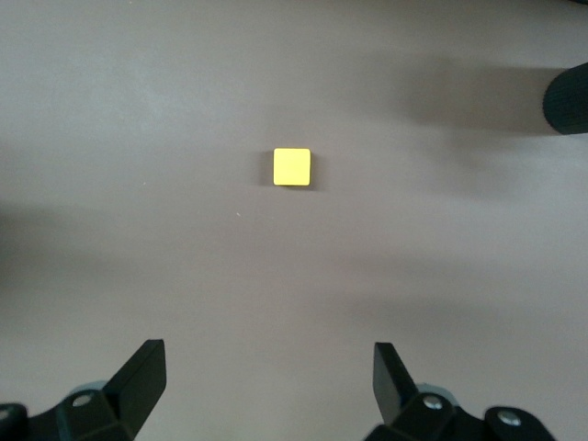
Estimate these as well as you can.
### Tell me the distance from the viewpoint to the spot at pixel [399, 227]. A rough figure will do.
Approximately 0.55 meters.

### How far is the block at [291, 167] from where the picture was taken? A rough figure will do. It may not be in the frame, in which case answer none.
I'd say 0.49 meters.

### How far does the spot at pixel [213, 309] lie from the point of view of this shot? A rough figure will do.
That's 0.57 meters.

